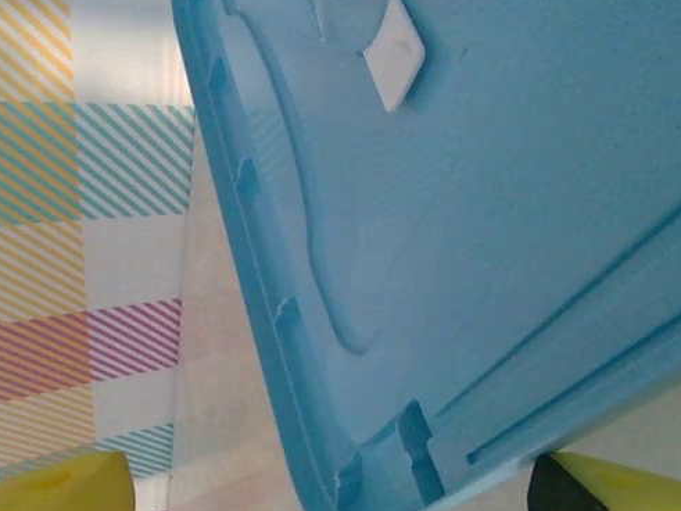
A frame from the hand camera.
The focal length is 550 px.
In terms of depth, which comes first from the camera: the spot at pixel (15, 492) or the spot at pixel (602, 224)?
the spot at pixel (15, 492)
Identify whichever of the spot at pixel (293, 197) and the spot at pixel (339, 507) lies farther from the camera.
the spot at pixel (293, 197)
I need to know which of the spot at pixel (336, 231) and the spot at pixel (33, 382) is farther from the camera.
the spot at pixel (33, 382)
